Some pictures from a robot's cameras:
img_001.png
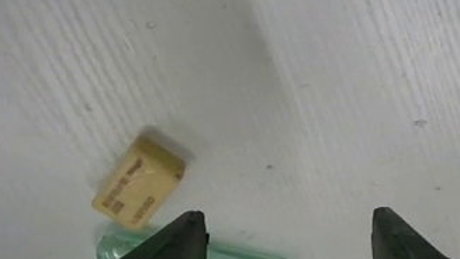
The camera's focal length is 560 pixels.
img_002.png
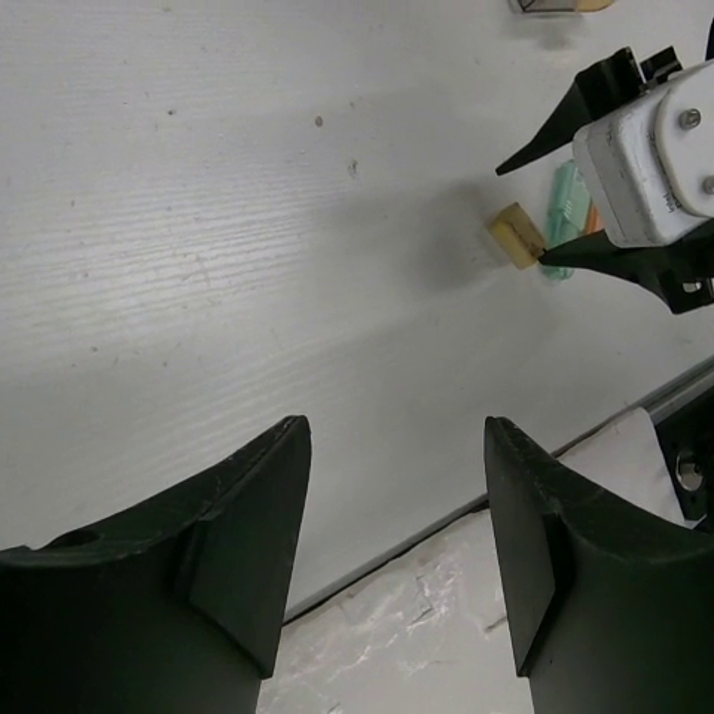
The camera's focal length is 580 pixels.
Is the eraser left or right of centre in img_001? Left.
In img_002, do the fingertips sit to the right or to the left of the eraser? Left.
